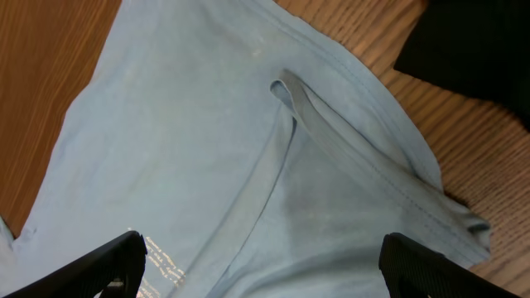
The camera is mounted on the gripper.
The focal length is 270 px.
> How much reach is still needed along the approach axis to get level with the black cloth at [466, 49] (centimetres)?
9.4 cm
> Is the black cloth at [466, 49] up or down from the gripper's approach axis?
up
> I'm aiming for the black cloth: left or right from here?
right
